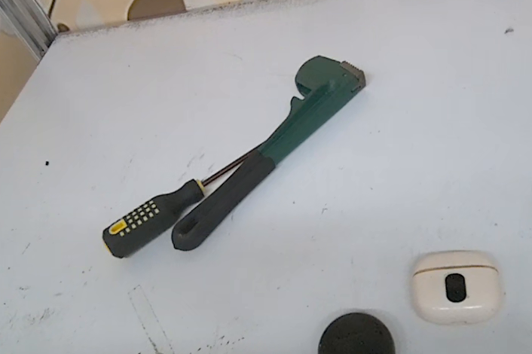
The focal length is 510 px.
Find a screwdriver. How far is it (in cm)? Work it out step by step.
Position in the image: (154, 216)
Endpoints: (107, 248), (252, 153)
Size in the image = sqrt((252 - 107)^2 + (248 - 153)^2) = 173 px
True size ≈ 14.7 cm
Distance = focal length * true size / size in the image = 510 * 14.7 / 173 = 43.3 cm
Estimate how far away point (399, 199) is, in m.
0.395
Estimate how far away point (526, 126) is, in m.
0.402
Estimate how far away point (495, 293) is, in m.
0.313
